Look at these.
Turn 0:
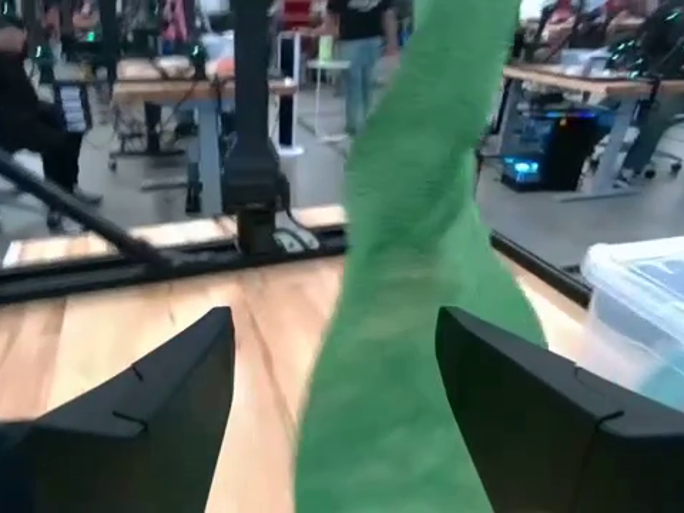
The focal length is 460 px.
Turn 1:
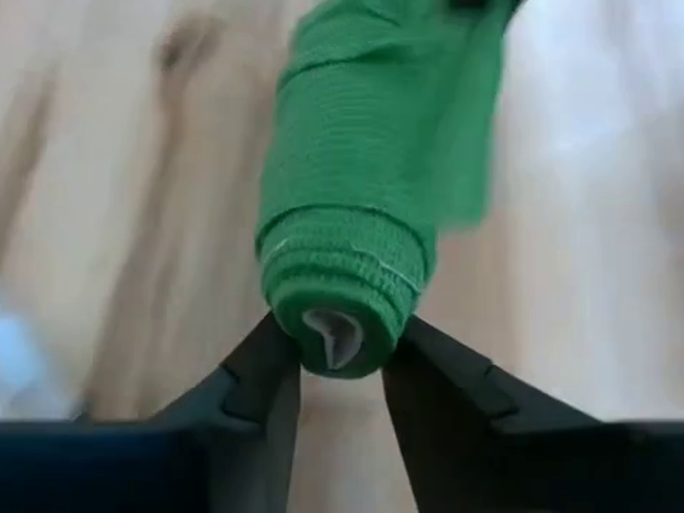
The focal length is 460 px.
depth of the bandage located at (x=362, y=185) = 3.3 inches.
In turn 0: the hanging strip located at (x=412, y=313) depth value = 5.4 inches.
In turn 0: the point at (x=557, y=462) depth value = 2.7 inches.
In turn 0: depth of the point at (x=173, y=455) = 2.5 inches.
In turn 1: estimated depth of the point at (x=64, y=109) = 4.5 inches.
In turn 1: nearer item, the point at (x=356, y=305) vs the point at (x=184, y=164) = The point at (x=356, y=305).
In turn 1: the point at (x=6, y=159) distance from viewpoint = 4.0 inches.
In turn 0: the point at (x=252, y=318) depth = 22.0 inches.
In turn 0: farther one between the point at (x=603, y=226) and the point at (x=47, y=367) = The point at (x=603, y=226).
